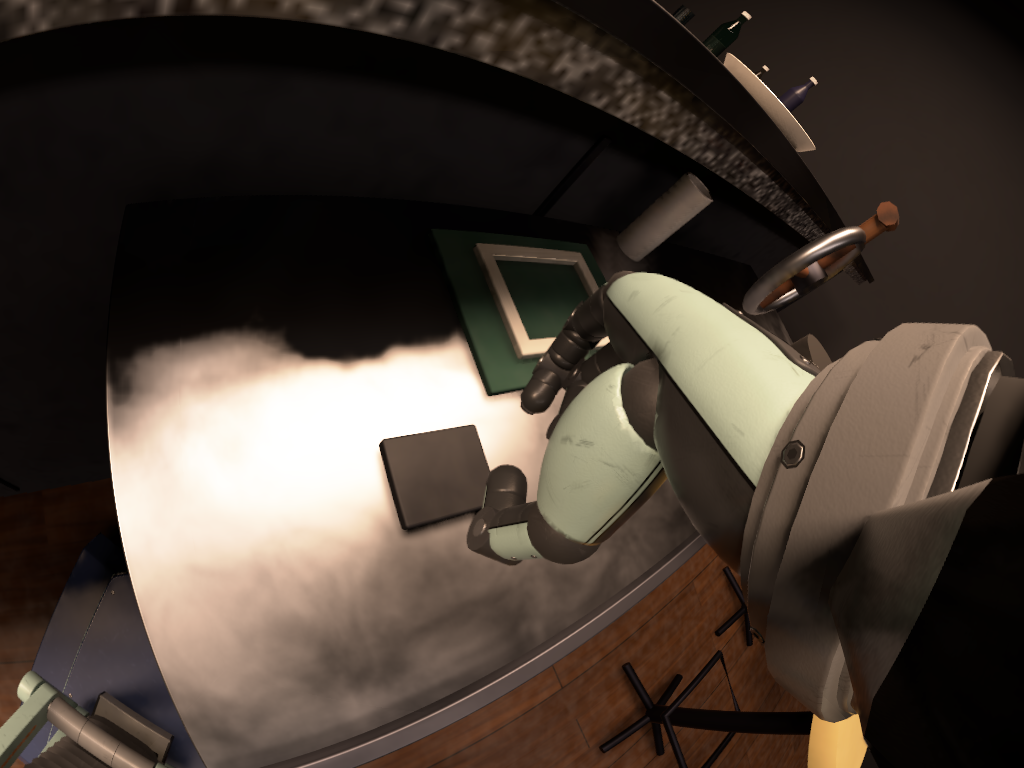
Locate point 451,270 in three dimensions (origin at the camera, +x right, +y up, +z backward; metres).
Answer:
(-0.044, 0.082, -0.298)

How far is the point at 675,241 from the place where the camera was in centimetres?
64.2

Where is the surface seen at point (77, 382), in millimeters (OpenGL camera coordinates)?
(-542, 2, -329)

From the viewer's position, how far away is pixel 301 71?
0.196 m

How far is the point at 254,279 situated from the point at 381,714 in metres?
0.254

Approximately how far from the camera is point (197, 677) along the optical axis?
0.398 feet

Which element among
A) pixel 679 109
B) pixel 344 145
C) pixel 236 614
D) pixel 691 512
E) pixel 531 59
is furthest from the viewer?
pixel 344 145

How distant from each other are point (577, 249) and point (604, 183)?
0.109 meters

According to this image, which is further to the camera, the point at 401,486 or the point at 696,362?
the point at 401,486

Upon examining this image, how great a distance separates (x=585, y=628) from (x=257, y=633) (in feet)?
0.604

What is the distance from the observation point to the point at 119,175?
0.181 meters

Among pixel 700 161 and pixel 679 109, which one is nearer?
pixel 679 109

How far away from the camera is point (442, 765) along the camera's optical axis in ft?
2.512

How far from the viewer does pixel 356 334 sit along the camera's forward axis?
24.5 centimetres

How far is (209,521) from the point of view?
0.519 ft

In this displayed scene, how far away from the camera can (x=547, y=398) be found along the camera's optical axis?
0.181 metres

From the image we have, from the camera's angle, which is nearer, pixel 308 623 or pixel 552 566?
pixel 308 623

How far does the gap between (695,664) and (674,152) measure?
1741 mm

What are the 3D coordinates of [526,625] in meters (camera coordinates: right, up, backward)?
(0.009, -0.142, -0.222)

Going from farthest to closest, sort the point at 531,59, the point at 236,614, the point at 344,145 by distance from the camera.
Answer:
the point at 344,145 > the point at 531,59 > the point at 236,614

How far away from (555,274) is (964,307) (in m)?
2.670

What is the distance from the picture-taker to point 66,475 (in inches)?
19.52
